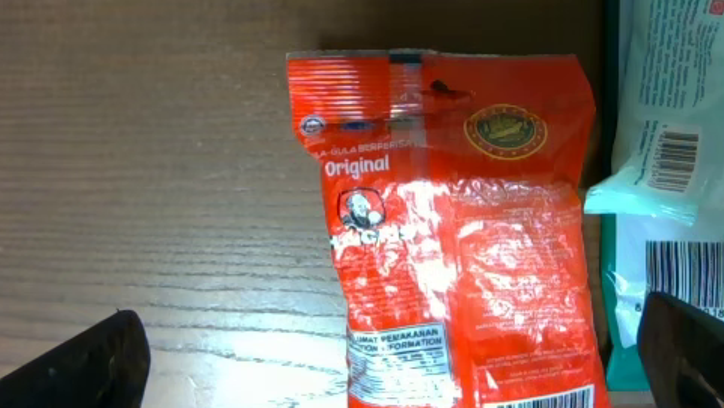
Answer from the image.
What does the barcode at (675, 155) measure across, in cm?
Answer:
about 1.5 centimetres
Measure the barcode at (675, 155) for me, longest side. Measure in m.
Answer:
about 0.022 metres
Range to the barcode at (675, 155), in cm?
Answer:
about 17.8 centimetres
